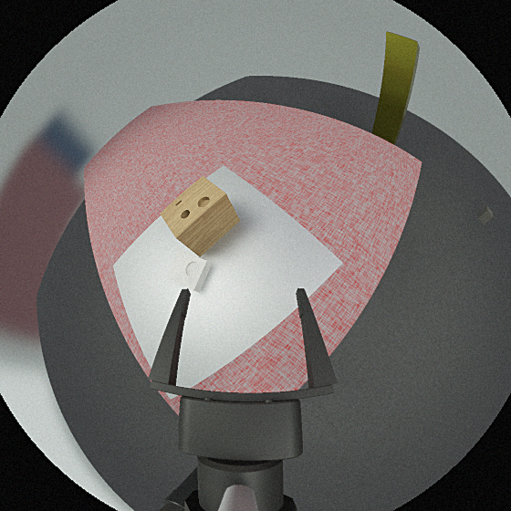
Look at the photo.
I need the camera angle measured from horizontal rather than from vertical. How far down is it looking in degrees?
66°
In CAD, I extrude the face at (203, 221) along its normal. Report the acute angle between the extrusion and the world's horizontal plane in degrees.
0°
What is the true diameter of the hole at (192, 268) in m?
0.03 meters
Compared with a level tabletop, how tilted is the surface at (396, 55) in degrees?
90°
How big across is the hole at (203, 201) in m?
0.02 meters
